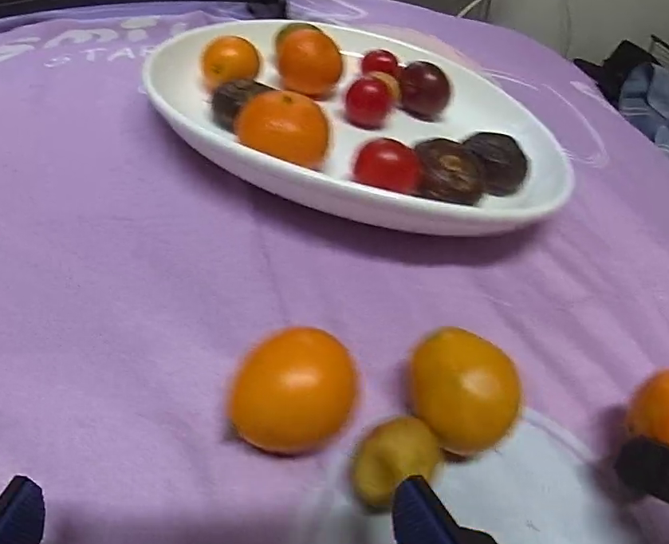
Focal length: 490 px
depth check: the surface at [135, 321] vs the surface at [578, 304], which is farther Farther: the surface at [578, 304]
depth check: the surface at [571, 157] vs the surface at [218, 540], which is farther Farther: the surface at [571, 157]
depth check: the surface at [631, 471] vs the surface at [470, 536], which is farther Farther: the surface at [631, 471]
